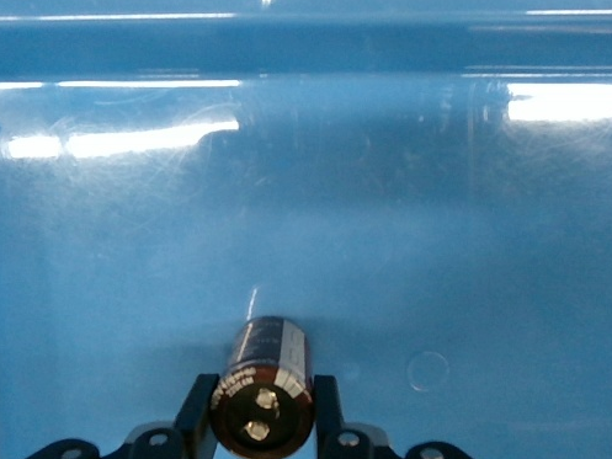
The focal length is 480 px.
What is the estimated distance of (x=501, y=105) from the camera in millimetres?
168

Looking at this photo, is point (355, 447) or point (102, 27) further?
point (102, 27)

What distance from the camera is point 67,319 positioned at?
17.7 centimetres

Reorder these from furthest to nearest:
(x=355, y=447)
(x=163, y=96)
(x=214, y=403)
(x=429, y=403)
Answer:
(x=429, y=403)
(x=163, y=96)
(x=214, y=403)
(x=355, y=447)

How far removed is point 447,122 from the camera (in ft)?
0.551

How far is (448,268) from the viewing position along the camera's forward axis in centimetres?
17.7

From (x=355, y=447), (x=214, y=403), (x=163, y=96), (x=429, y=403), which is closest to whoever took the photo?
(x=355, y=447)

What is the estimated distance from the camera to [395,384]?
18.4cm

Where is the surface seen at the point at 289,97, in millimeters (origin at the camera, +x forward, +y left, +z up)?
(166, 6, 45)

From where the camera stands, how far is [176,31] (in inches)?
5.64

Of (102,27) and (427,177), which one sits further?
(427,177)

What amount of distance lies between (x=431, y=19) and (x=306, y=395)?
114mm

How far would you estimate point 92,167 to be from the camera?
0.168 meters

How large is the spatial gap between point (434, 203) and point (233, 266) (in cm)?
7.6

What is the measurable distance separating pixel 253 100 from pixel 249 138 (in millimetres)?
13

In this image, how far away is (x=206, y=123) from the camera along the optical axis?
166 millimetres

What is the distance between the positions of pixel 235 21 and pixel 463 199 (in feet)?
0.320

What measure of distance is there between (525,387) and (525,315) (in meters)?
0.029

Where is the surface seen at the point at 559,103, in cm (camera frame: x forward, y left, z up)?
(16.8, -8.8, 4.4)

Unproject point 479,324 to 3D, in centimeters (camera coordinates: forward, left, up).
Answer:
(18.0, -6.5, -3.6)

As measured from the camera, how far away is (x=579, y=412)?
18.7 centimetres

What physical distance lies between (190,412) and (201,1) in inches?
4.62

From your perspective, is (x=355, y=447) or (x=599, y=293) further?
(x=599, y=293)
